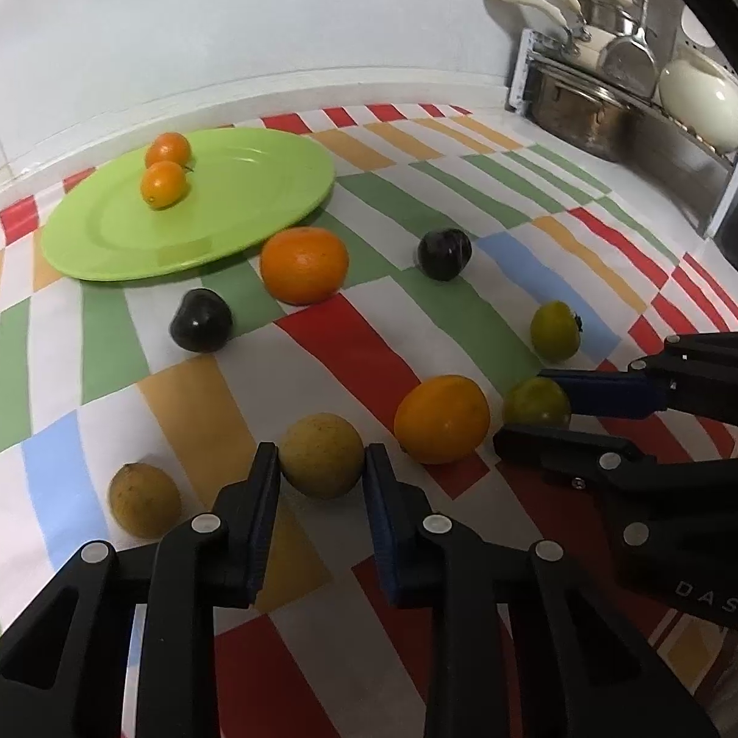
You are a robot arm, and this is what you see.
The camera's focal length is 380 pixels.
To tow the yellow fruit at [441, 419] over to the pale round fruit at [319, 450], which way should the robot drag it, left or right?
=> left
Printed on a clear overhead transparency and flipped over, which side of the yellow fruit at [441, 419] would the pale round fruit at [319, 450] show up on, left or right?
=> right
